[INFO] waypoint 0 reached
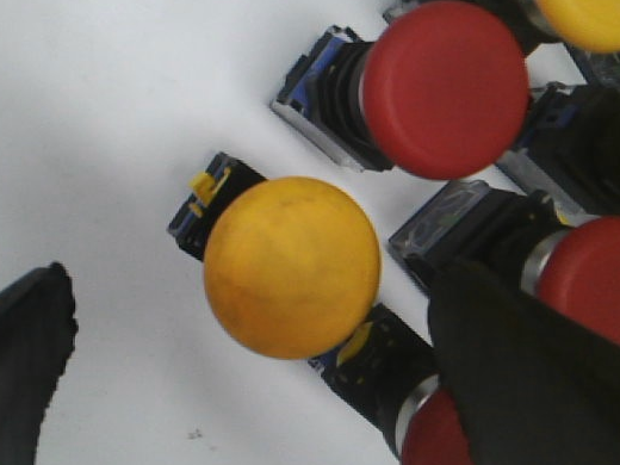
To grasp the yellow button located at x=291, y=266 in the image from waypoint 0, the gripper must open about 3.8 centimetres.
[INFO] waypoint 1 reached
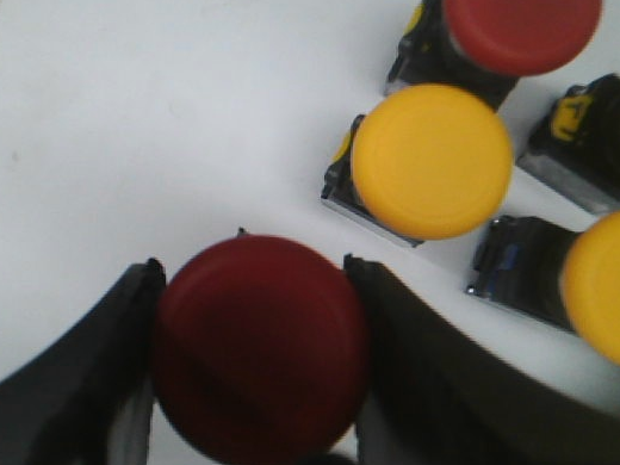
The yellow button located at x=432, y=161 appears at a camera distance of 14.2 centimetres.
